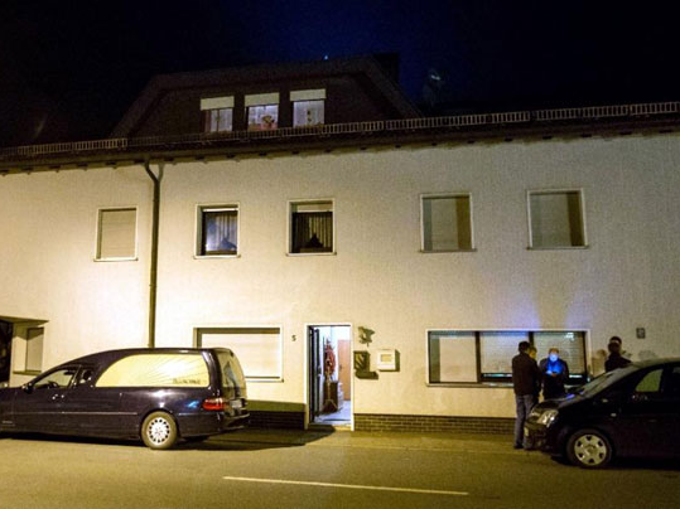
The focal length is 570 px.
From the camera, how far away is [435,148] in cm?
1306

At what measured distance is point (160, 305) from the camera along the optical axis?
45.2ft

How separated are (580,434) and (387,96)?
12037mm

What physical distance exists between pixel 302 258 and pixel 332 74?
295 inches

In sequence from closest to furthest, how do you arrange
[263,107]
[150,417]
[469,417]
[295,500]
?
[295,500] → [150,417] → [469,417] → [263,107]

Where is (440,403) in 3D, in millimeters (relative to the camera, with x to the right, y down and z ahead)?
(2150, 3184, 12138)

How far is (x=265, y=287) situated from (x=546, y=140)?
7172mm

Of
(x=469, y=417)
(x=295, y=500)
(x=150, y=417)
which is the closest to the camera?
(x=295, y=500)

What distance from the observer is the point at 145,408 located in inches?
395

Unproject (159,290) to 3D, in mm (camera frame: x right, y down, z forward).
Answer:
(-4379, 872, 13841)

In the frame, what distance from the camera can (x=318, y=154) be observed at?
13516mm

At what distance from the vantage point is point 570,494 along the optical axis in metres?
6.85

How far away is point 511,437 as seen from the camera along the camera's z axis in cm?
1152

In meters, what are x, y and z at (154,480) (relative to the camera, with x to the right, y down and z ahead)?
(-2.38, 2.90, 7.31)

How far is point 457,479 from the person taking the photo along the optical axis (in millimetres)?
7737

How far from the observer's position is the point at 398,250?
12.8m

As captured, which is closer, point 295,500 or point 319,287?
point 295,500

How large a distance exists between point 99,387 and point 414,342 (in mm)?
6384

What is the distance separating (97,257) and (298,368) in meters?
5.96

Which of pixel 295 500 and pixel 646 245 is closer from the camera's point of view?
pixel 295 500

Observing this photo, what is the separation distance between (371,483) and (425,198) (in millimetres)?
7224

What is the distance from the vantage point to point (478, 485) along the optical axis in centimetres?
733

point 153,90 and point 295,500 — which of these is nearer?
point 295,500
